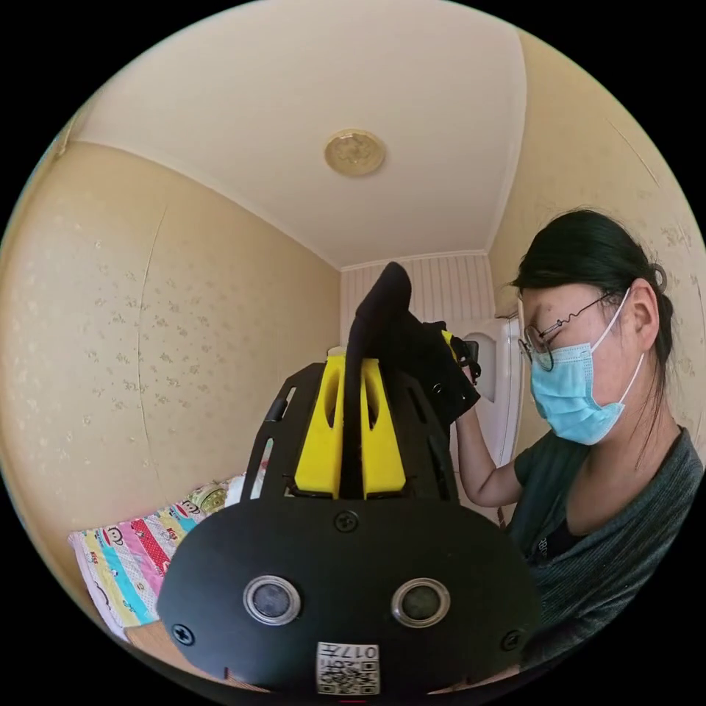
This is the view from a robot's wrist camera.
If I'm looking through this camera, how far away is the point at column 179, row 368? (in meters) A rough figure will do. Number only.
1.2
Quick one: the point at column 209, row 493 nearer the lens than the point at column 272, row 184?
Yes.
Can you measure the point at column 493, row 285 to the point at column 321, row 301? (in meters) A rough figure will do. Number only.
2.2
Would you say the point at column 463, row 298 sits under 3 m away from the camera?
Yes.
4.7 m: is the point at column 354, row 271 farther than that from the camera?
No.
Estimate how far from the lens the point at column 493, row 285 is. (in meters) A rough figure will do. Number only.
2.1
What's the range from the camera to the point at column 321, row 301? (in meters) A rough figure will do. Number only.
2.7
